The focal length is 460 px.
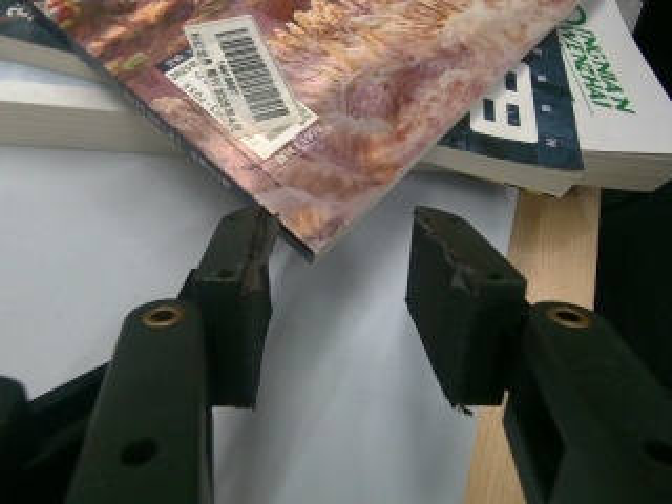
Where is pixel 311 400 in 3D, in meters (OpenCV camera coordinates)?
(-0.006, 0.038, 0.115)

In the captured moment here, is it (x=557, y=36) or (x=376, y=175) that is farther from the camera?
(x=557, y=36)

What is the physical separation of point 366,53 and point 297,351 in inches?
3.38

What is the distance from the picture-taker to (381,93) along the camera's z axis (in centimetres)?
12.4

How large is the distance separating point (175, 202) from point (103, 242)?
0.023 metres

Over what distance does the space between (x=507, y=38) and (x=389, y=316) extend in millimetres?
96

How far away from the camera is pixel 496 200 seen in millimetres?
156

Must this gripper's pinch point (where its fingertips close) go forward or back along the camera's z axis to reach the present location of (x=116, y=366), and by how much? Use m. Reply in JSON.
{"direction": "back", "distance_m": 0.055}

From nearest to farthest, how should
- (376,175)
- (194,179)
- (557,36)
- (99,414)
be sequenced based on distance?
1. (99,414)
2. (376,175)
3. (194,179)
4. (557,36)

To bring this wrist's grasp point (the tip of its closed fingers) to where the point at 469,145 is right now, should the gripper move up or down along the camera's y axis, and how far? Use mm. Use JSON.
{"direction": "up", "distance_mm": 37}

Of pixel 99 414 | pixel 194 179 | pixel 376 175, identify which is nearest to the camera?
pixel 99 414

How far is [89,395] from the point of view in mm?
69

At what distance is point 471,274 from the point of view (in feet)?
0.253

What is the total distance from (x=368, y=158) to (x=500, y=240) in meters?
0.061

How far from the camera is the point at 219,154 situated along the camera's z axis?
0.106m

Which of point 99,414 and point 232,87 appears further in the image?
point 232,87

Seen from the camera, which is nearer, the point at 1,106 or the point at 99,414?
the point at 99,414

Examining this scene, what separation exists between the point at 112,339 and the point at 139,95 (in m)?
0.062

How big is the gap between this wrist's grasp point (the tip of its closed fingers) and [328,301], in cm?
1.6

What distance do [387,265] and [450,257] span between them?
53mm

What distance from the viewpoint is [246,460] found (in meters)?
0.107

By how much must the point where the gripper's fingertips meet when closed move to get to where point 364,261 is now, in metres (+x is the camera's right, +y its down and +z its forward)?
(0.005, -0.005, 0.022)

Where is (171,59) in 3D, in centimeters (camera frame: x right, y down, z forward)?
(-4.3, -5.0, 11.7)

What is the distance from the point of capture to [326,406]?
0.378ft

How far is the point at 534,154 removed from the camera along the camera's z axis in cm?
13.3

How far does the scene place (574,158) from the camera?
13.5cm

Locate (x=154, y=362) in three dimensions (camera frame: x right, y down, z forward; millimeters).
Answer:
(-25, 15, 60)
